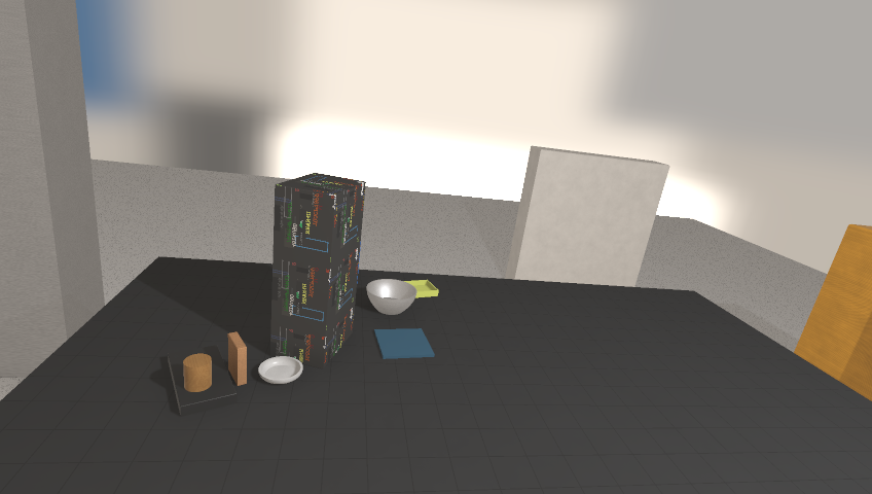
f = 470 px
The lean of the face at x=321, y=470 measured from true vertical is 90 deg.
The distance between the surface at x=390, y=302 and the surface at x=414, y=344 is 101 millimetres.
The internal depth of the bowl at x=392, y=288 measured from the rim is 33 millimetres.
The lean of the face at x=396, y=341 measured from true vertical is 90 deg.
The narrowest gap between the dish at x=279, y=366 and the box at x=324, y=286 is 7 millimetres.
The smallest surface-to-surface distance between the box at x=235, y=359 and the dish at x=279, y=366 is 17 millimetres.
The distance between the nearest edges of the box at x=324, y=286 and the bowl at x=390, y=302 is 73 millimetres.
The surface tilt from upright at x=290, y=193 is 1 deg.
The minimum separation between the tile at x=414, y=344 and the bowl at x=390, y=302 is 47 millimetres.
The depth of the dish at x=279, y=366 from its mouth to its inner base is 9 millimetres.
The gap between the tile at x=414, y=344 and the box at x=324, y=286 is 37 millimetres.
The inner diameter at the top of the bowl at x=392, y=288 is 91 millimetres.
